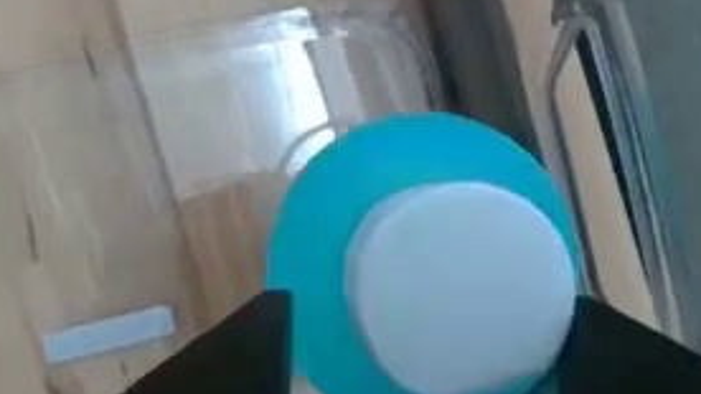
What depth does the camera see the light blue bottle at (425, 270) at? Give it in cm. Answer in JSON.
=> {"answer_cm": 9.6}
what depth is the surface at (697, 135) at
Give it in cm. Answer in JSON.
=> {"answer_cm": 120.7}
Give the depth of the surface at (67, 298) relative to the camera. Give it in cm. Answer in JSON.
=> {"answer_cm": 25.7}
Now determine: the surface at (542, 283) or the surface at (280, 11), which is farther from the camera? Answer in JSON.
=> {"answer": "surface at (280, 11)"}
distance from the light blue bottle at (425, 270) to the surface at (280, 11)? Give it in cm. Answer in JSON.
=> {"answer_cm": 18.7}
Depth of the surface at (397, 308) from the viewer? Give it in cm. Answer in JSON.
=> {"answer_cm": 9.6}
